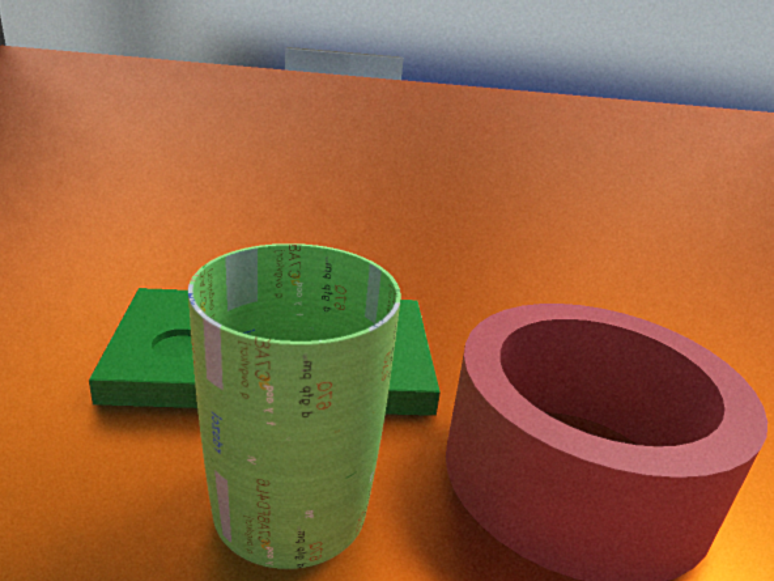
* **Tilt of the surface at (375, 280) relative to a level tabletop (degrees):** 90
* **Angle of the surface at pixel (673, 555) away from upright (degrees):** 0
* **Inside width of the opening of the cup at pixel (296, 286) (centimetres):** 6
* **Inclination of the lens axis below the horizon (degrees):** 28
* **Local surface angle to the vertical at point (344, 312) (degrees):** 1
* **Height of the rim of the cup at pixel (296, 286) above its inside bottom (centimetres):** 8
